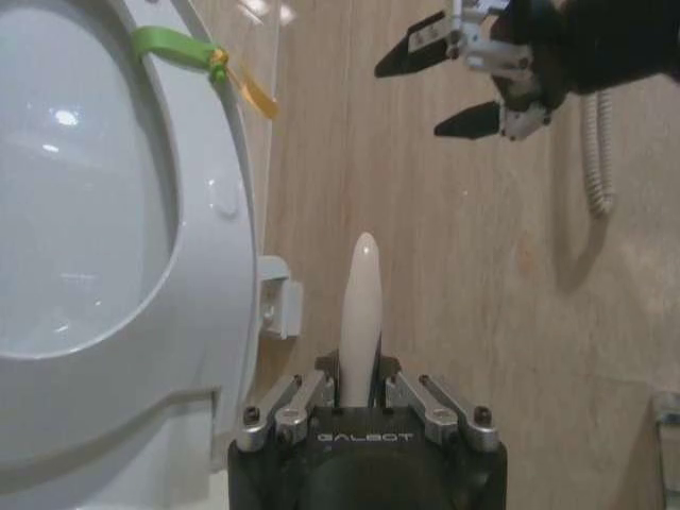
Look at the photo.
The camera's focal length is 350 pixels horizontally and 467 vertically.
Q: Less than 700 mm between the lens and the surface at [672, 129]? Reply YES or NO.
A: YES.
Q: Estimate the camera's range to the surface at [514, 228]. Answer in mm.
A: 509
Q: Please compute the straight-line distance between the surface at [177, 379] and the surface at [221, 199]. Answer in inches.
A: 5.8
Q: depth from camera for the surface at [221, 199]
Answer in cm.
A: 37.8
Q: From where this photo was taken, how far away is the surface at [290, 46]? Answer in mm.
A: 893
